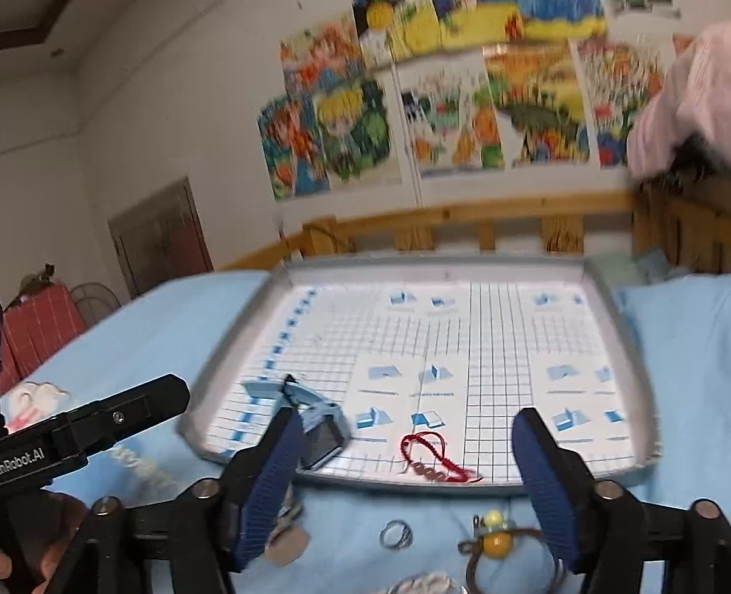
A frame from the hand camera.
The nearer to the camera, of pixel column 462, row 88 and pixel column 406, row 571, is pixel column 406, row 571.
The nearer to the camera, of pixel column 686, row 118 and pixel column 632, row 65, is pixel column 686, row 118.
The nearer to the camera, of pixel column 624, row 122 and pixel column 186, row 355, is pixel column 186, row 355.
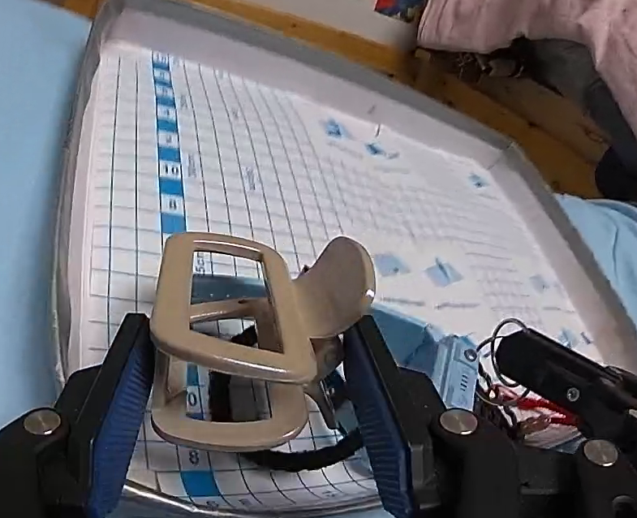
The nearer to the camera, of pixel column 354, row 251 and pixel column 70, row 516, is pixel column 70, row 516.
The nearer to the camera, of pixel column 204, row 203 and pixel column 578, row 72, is pixel column 204, row 203.
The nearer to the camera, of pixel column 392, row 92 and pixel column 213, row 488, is pixel column 213, row 488.
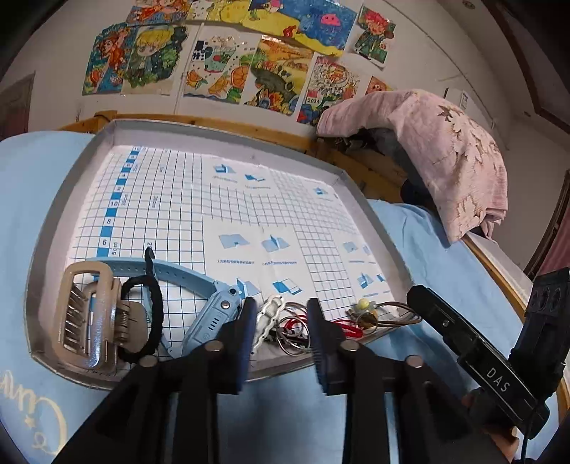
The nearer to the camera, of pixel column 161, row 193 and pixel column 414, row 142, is pixel column 161, row 193.
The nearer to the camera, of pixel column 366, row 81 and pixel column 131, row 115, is pixel column 131, row 115.
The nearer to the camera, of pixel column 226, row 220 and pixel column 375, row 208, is pixel column 226, row 220.
